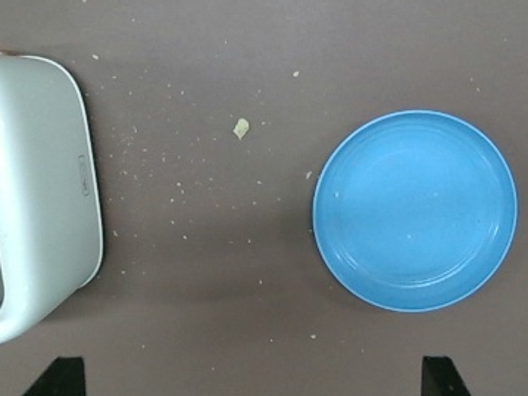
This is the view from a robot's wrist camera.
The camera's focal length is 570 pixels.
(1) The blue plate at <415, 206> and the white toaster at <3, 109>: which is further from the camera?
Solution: The blue plate.
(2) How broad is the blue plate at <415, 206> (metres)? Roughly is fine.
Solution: Approximately 0.20 metres.
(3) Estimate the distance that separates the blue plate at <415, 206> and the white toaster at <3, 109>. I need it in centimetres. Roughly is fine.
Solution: Approximately 37 centimetres.
